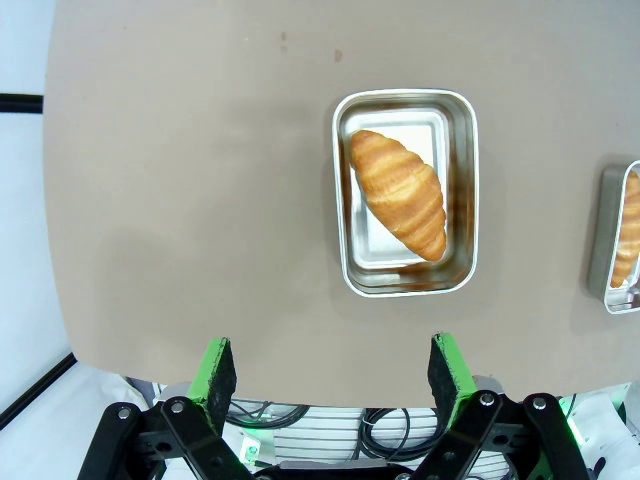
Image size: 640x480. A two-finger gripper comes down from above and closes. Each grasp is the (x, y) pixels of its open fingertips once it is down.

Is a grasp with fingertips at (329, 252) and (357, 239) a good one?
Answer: Yes

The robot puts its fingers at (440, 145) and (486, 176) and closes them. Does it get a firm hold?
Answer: No

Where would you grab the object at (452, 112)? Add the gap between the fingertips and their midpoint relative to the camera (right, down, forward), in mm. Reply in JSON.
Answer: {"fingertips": [[437, 167], [489, 155]], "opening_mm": 58, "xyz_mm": [144, -84, 337]}

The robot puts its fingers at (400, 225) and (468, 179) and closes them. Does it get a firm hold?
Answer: No

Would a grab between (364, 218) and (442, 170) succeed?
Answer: Yes

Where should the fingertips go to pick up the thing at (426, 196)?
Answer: [[359, 211], [445, 178]]

